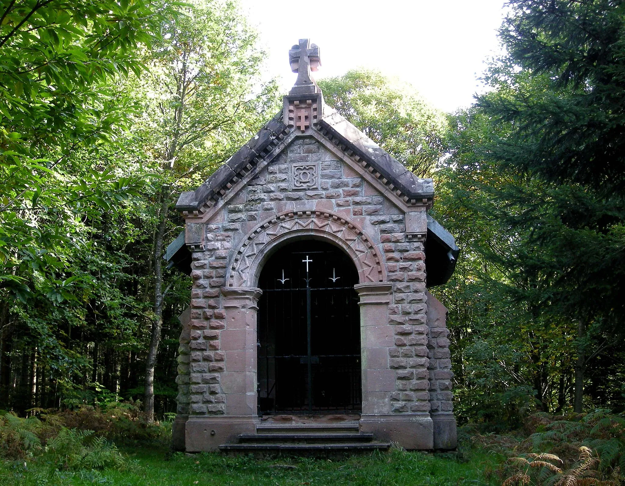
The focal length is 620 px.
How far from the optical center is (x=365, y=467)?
28.3 ft

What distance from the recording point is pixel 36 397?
63.9 ft

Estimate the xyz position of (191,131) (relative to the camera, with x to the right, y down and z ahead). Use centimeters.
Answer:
(-396, -366, 2036)

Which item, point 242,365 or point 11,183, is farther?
point 242,365

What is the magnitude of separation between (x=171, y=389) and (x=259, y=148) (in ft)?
45.5

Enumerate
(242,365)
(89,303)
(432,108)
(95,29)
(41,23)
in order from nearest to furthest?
(41,23) → (95,29) → (242,365) → (89,303) → (432,108)

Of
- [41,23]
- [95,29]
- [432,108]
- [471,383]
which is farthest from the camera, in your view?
[432,108]

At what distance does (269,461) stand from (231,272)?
3.10 metres

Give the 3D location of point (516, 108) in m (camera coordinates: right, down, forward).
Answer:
(3.40, -2.24, 10.37)

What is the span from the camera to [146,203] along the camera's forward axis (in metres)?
18.4

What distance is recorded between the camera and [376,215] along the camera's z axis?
1044 centimetres

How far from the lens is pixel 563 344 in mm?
19078

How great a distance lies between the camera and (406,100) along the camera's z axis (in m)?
28.5

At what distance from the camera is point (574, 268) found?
9.62 metres

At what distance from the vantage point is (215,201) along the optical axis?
10812 mm

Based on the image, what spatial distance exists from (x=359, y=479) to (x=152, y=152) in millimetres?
15969

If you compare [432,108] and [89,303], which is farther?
[432,108]

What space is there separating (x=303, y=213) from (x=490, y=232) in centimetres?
1323

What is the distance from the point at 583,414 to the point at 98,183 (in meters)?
8.72

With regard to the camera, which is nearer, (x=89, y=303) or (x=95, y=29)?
(x=95, y=29)

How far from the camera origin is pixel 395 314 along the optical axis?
32.9 feet

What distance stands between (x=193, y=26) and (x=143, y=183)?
12777 mm

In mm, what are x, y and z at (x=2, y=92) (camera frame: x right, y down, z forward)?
(-2718, -1318, 5457)
